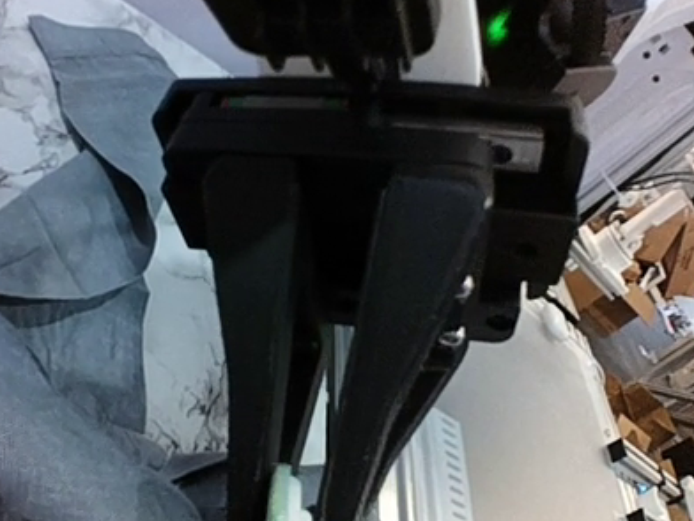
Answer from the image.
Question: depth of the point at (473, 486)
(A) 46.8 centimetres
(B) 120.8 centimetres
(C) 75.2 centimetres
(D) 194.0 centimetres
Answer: (A) 46.8 centimetres

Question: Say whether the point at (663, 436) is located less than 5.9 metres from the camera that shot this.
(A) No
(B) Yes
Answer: (B) Yes

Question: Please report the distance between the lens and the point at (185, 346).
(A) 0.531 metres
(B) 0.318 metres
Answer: (B) 0.318 metres

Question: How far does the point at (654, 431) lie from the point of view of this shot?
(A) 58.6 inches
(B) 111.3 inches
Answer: (B) 111.3 inches

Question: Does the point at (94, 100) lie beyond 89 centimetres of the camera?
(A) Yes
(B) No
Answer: (B) No

